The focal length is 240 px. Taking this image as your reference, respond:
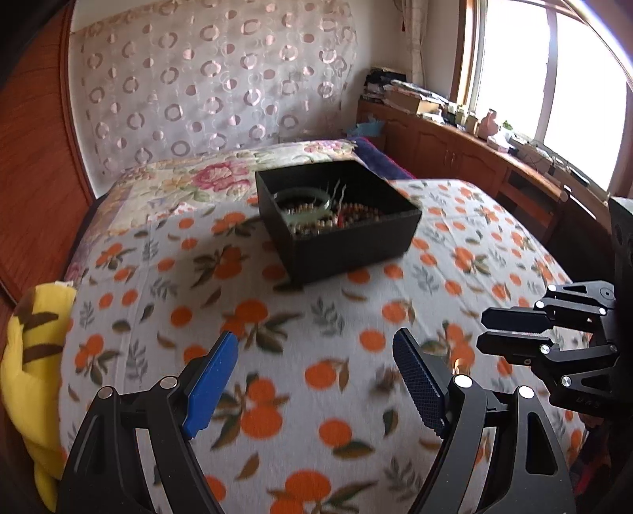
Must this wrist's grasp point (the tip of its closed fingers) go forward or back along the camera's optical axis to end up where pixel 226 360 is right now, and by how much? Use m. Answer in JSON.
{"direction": "back", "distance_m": 0.037}

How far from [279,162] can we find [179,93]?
3.979 feet

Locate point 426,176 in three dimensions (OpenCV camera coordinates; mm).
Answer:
(778, -649, 1502)

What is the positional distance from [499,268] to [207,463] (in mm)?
357

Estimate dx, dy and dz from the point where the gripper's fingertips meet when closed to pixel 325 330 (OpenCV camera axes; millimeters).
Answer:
(8, 13, 54)

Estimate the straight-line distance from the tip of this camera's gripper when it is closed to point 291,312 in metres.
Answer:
0.067

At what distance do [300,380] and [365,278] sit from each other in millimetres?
111

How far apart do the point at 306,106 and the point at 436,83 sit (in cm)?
115.1

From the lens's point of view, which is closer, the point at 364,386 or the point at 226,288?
the point at 364,386

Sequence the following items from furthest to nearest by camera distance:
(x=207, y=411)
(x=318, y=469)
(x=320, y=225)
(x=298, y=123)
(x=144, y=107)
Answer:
(x=298, y=123) > (x=144, y=107) > (x=320, y=225) > (x=318, y=469) > (x=207, y=411)

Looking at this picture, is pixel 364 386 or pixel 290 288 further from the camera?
pixel 290 288

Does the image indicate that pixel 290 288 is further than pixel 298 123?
No

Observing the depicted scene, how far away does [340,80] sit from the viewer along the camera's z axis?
1.641 m

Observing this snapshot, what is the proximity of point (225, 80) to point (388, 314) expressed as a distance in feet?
6.637

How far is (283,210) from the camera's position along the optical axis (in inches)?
10.62

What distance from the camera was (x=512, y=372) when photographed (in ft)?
0.502

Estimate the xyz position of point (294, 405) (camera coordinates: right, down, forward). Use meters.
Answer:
(-0.015, 0.091, 0.143)

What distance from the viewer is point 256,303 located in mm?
198

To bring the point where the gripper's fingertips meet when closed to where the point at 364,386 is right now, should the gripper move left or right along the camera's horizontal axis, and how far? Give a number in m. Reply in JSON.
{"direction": "right", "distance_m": 0.034}

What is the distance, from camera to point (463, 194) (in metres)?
0.376

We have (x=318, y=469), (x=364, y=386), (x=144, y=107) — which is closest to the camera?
(x=318, y=469)

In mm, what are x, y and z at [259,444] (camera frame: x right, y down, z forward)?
(-36, 111, 122)

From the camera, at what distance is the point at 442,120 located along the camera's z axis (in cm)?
132.2

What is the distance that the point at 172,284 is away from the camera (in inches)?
8.05

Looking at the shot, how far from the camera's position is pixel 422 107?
1333mm

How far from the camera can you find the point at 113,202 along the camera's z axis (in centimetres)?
74.8

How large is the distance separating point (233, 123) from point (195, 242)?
188.3 centimetres
